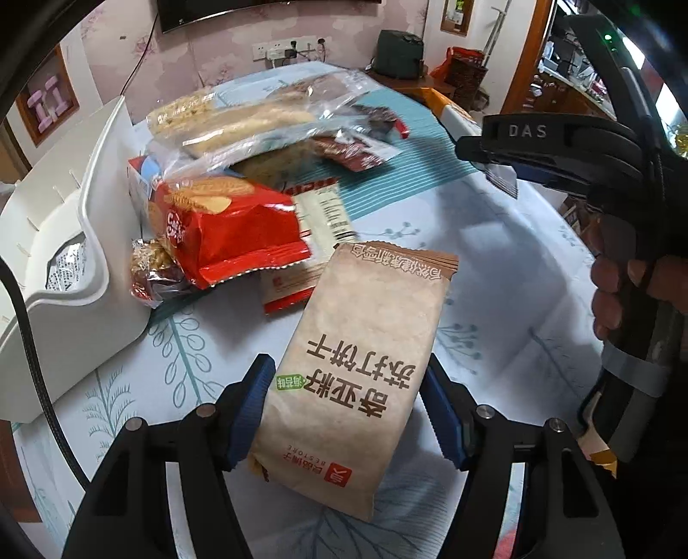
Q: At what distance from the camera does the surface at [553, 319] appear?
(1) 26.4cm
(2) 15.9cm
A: (2) 15.9cm
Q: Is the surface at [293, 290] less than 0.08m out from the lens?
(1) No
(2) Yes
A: (1) No
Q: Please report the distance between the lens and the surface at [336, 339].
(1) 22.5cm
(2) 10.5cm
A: (2) 10.5cm
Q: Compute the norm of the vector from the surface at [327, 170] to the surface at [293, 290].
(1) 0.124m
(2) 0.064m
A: (1) 0.124m
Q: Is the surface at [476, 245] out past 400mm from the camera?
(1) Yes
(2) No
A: (2) No
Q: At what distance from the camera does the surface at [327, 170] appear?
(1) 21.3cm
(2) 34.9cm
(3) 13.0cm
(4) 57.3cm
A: (1) 21.3cm
